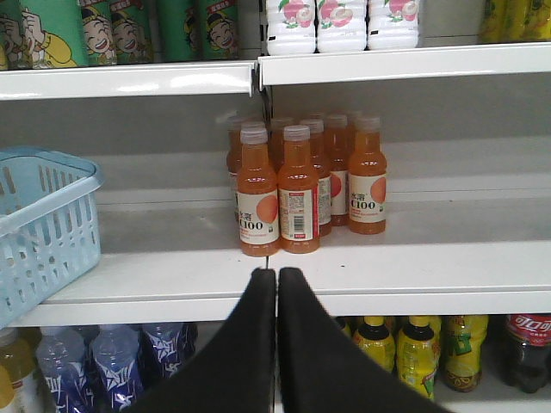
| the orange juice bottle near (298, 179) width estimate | 5.7 cm |
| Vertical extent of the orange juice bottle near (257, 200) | 19.0 cm |
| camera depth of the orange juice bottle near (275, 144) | 67.9 cm |
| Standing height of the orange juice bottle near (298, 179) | 18.9 cm |
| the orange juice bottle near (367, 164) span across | 5.8 cm |
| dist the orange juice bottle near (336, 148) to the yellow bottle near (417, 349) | 34.8 cm |
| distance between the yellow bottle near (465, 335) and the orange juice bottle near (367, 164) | 33.9 cm |
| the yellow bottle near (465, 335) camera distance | 72.9 cm |
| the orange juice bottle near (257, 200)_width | 5.8 cm |
